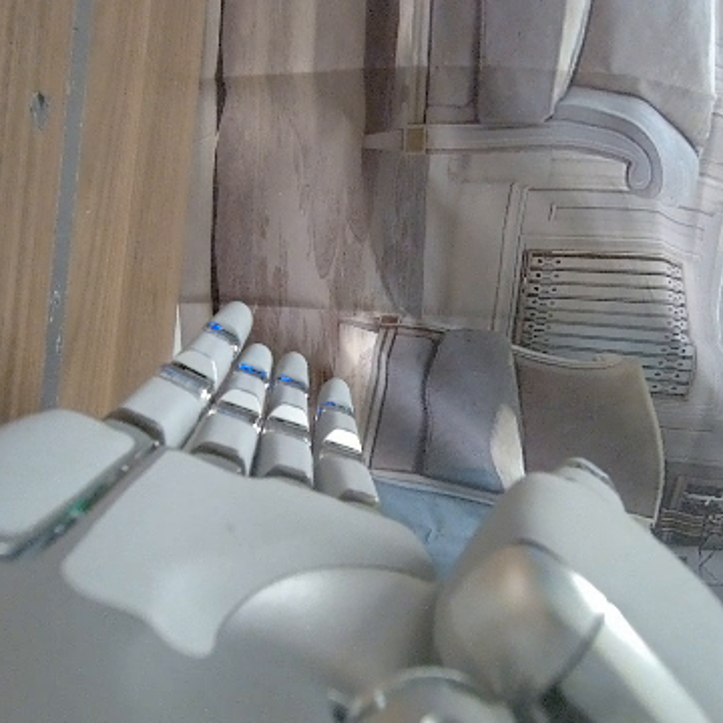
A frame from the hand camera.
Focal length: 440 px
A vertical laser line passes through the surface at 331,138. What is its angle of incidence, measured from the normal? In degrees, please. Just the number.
81
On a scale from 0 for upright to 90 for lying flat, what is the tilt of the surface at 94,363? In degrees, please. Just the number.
90
